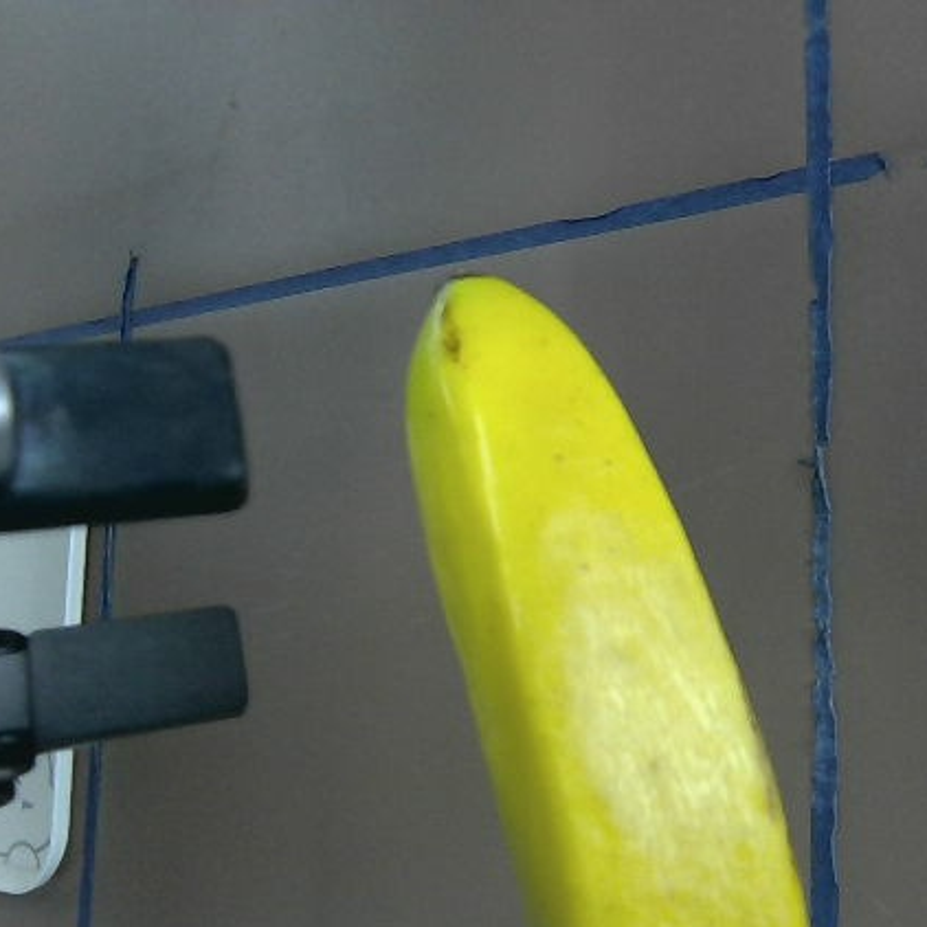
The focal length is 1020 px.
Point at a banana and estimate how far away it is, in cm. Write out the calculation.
Position in the image: (613, 715)
Edge pixels: (474, 710), (726, 641)
Apparent span = √((726 - 474)² + (710 - 641)²) = 261 px
True span ≈ 3.4 cm
Depth = focal length · true span / apparent span = 1020 · 3.4 / 261 = 13.3 cm
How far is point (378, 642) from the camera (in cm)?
46.8
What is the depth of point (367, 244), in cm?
49.6
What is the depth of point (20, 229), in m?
0.639
